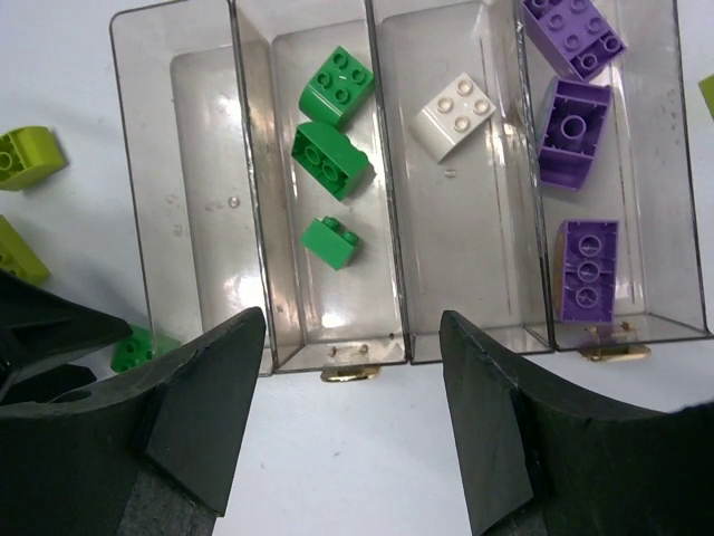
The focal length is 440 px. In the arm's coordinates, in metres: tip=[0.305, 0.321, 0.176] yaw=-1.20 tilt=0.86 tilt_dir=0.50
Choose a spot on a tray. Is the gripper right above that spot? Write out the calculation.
Tray: pixel (239, 190)
Where the gripper would land: (397, 287)
Error right in the picture ≈ -0.115 m
Error up in the picture ≈ 0.069 m
Picture right, in the arm's axes = (cos(yaw), sin(yaw)) = (cos(-1.20), sin(-1.20)) = (0.362, -0.932)
Picture up, in the arm's axes = (-sin(yaw), cos(yaw)) = (0.932, 0.362)
Move = error right * picture right + error up * picture up = -0.115 * (0.362, -0.932) + 0.069 * (0.932, 0.362) = (0.023, 0.132) m
Target = tip + move = (0.305, 0.321) + (0.023, 0.132) = (0.328, 0.453) m
Distance to move = sqrt(0.023^2 + 0.132^2) = 0.134 m
Lined up (within 0.02 m)? 0.134 >= 0.02, so no
